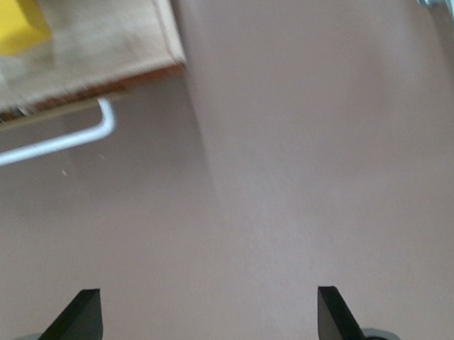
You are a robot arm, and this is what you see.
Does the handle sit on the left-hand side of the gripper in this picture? yes
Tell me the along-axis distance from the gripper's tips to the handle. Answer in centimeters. 19.4
